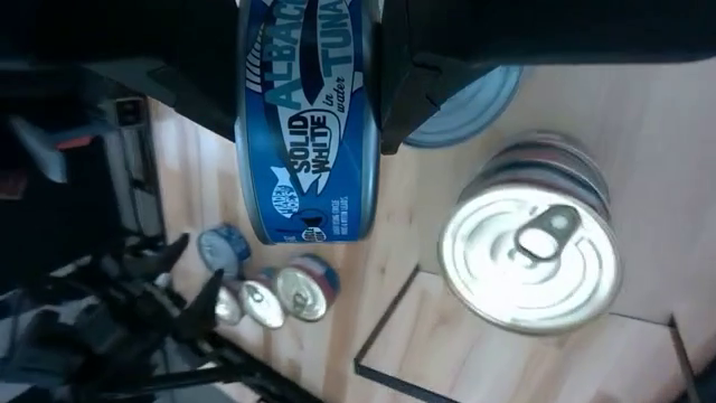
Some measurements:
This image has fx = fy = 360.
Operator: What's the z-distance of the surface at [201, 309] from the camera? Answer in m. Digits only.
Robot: 0.428
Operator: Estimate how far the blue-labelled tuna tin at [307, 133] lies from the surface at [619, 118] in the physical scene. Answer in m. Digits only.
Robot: 0.243
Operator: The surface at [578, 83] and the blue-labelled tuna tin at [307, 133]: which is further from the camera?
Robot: surface at [578, 83]
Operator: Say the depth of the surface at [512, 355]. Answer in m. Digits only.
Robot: 0.398
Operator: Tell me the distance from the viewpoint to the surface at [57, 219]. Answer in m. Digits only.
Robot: 2.192
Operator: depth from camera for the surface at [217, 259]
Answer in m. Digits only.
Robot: 0.565
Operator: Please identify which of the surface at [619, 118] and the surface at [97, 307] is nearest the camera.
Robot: surface at [619, 118]
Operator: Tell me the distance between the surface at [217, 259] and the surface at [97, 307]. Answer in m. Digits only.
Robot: 0.191
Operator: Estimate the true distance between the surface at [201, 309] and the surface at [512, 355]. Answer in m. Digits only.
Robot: 0.360
